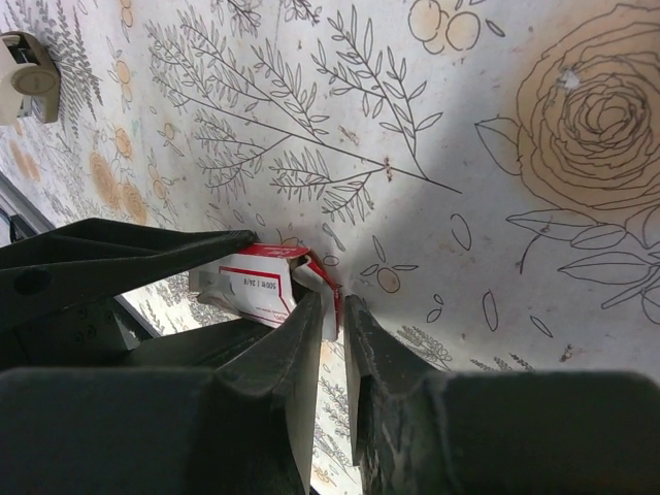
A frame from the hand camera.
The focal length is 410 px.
approach-axis distance from fingertips to the box at (258, 283): 1 cm
the box at (258, 283) horizontal side vs hand: left
